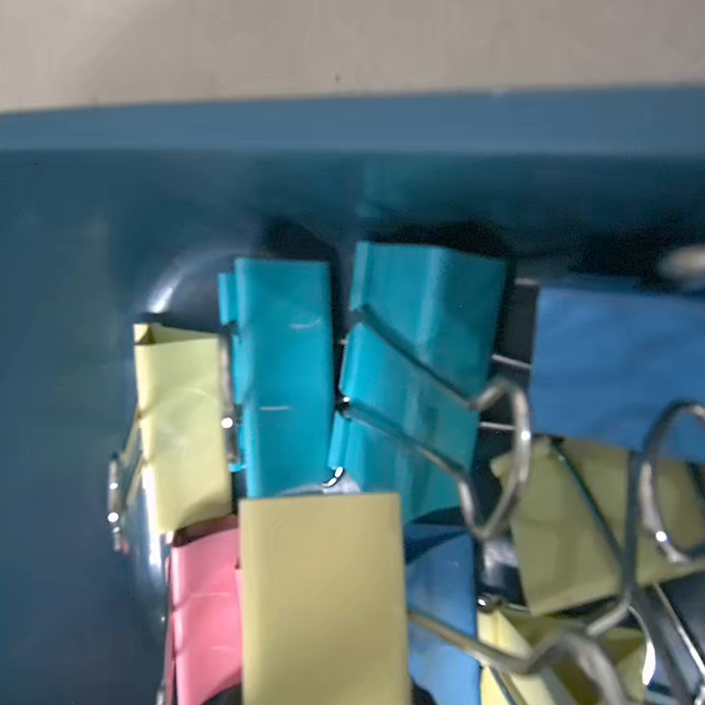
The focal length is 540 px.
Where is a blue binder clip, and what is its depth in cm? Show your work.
Pixel: (277, 310)
Opposite edges: (230, 378), (332, 375)
Span in the image = √((332 − 230)² + (378 − 375)²) = 102 px
True span ≈ 2.4 cm
Depth = focal length × true span ÷ span in the image = 540 × 2.4 ÷ 102 = 12.7 cm
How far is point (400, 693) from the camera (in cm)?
8.1
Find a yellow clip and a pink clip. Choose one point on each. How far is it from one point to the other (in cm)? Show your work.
Yellow clip: pixel (325, 589), depth ≈ 8.3 cm
Pink clip: pixel (203, 562), depth ≈ 15.3 cm
Offset in the image plane ≈ 3.8 cm
Depth offset = 15.3 − 8.3 = 7.0 cm
Straight-line distance = √(offset in the image plane² + depth offset²) = √(3.8² + 7.0²) = 8.0 cm
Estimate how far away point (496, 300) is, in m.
0.11
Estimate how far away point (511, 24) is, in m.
0.11
